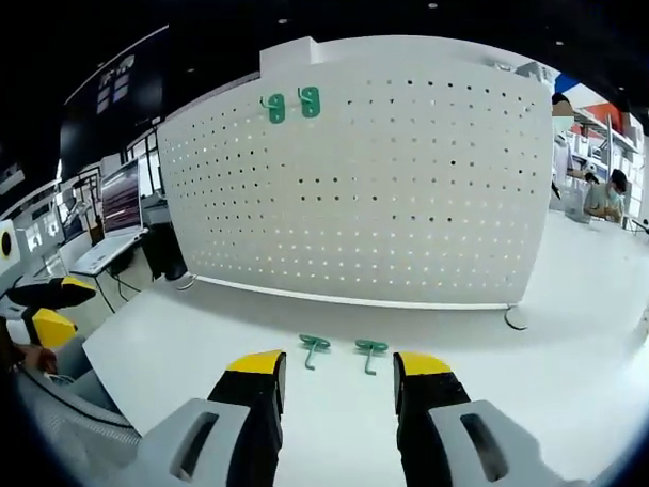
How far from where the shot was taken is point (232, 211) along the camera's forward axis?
1.208 feet

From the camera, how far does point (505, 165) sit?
0.210 metres

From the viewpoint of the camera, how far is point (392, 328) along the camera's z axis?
30.6 cm

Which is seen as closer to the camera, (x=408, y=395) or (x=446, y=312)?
(x=408, y=395)

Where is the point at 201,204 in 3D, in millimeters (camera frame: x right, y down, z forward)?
(-238, -75, 385)

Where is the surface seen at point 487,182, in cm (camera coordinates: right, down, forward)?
(20.8, -8.1, 22.9)

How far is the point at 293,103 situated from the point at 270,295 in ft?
1.082

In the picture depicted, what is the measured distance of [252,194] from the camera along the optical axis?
1.121 ft

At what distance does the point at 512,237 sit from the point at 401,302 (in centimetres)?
20.6

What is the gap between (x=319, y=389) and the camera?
226 millimetres

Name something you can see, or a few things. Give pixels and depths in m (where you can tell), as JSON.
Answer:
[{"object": "white table", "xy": [579, 403]}, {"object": "white pegboard", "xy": [375, 177], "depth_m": 0.277}]

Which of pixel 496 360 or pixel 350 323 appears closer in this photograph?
pixel 496 360

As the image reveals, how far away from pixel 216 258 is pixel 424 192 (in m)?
0.403

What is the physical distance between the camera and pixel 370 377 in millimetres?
233

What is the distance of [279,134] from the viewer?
28.7 cm

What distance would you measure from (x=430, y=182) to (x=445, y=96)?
11.5 cm

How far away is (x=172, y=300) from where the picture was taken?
409mm

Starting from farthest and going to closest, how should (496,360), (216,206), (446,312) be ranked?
(216,206), (446,312), (496,360)
